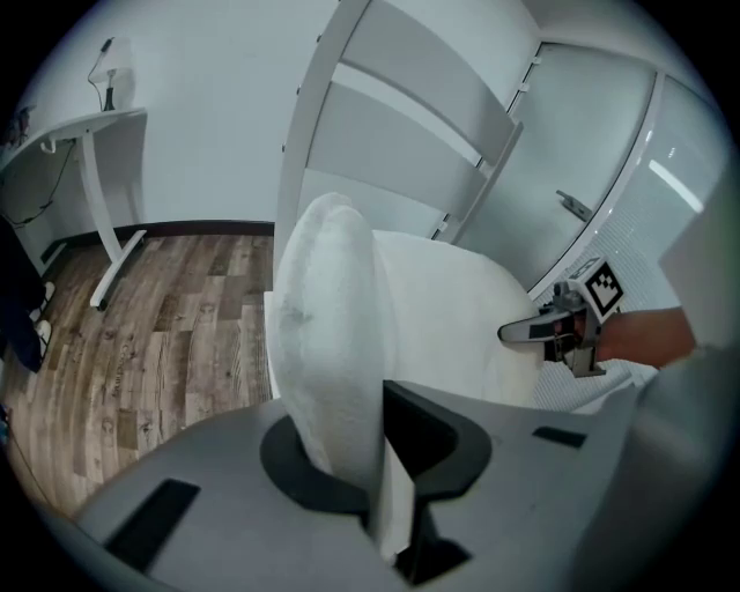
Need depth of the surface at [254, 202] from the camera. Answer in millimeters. 887
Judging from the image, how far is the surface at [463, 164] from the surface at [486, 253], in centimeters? 120.5
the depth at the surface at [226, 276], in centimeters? 74.1
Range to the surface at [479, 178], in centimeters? 28.1
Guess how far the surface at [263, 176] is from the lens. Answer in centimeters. 79.6
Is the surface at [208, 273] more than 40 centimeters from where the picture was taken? Yes.
